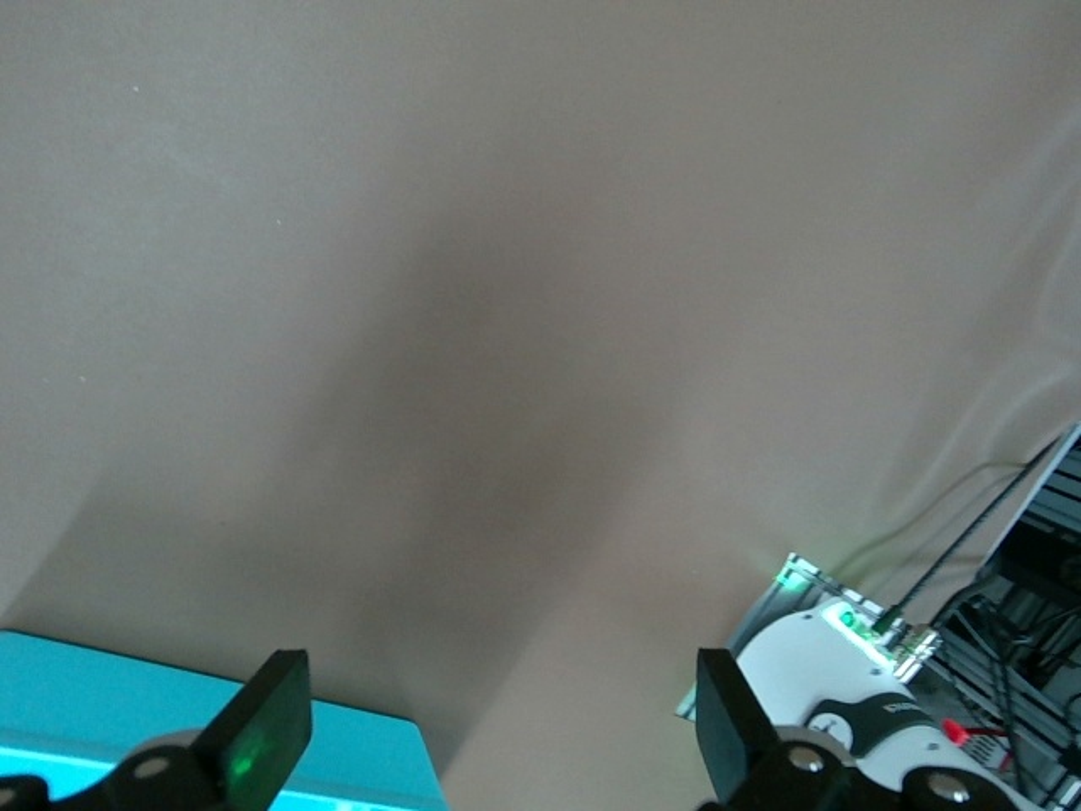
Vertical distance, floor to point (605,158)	0.0 cm.
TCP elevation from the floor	30.7 cm.
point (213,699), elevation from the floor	2.5 cm.
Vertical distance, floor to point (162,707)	4.4 cm.
